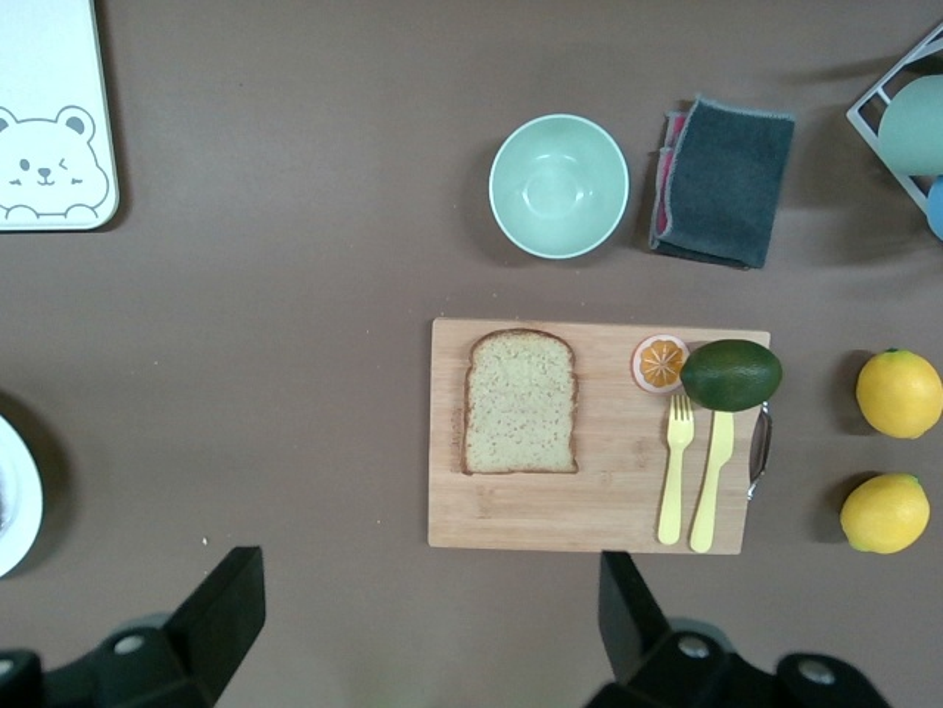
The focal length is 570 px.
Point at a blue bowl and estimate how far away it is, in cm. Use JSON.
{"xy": [557, 185], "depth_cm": 52.5}
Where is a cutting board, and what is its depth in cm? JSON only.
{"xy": [600, 508], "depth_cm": 58.4}
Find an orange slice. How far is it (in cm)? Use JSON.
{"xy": [659, 357], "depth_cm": 55.0}
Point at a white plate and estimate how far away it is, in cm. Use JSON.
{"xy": [21, 490], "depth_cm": 56.9}
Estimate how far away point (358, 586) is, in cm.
61.7
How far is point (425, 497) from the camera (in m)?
0.598
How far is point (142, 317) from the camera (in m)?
0.564
